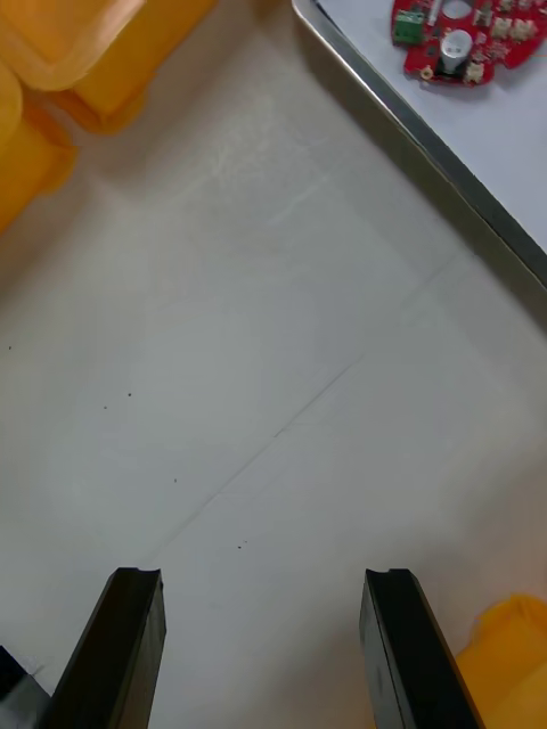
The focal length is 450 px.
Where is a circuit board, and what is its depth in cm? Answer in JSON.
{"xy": [472, 49], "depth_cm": 26.2}
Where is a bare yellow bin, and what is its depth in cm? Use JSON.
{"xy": [33, 153], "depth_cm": 27.3}
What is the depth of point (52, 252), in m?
0.301
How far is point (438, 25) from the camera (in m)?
0.265
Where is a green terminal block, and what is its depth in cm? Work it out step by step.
Position in the image: (409, 29)
Endpoints: (394, 26), (423, 28)
Span in pixels = √((423 − 394)² + (28 − 26)²) = 29 px
Physical span ≈ 1.7 cm
Distance = focal length × physical span / span in pixels = 450 × 1.7 / 29 = 26.4 cm
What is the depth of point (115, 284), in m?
0.296
